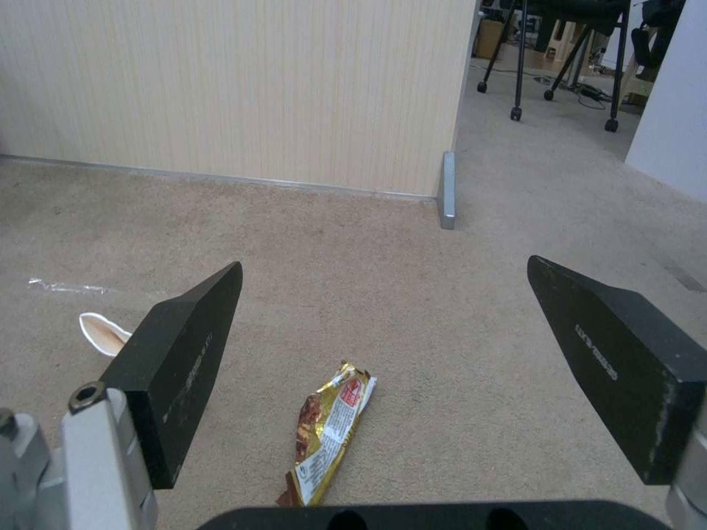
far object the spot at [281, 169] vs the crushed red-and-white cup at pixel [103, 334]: The spot at [281, 169].
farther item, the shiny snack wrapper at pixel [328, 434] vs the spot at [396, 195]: The spot at [396, 195].
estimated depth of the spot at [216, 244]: 79 cm.
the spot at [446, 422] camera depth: 52 cm.
